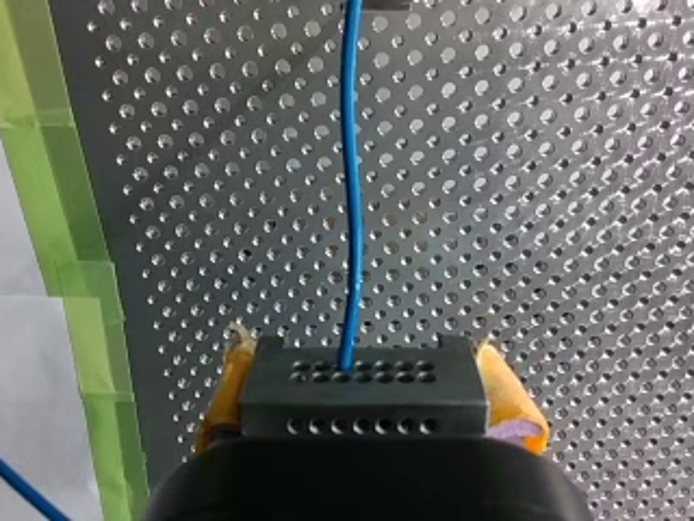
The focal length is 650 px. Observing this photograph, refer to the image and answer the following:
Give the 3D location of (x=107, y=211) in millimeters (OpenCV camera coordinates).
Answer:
(-160, -32, 439)

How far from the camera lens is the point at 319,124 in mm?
412

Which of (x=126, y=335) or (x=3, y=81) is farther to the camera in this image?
(x=126, y=335)

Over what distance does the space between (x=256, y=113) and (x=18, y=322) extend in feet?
0.775

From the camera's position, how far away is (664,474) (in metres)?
0.507

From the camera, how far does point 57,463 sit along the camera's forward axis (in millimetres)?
526

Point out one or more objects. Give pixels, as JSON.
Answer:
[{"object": "blue cable", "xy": [352, 196]}, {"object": "black connector", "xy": [363, 389]}]

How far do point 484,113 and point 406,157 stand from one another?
54 millimetres

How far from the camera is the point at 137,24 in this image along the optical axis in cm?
39.3

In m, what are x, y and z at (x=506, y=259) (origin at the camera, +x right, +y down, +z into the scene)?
(0.108, -0.001, 0.442)

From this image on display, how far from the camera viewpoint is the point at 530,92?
40.0 centimetres

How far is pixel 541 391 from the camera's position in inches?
18.96

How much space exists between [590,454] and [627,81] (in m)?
0.280

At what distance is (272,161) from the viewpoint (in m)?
0.422

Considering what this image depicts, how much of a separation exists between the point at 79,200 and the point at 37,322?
10.3cm

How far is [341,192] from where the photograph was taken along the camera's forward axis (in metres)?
0.428

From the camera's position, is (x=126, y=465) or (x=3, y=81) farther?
(x=126, y=465)

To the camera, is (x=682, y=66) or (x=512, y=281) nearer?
(x=682, y=66)
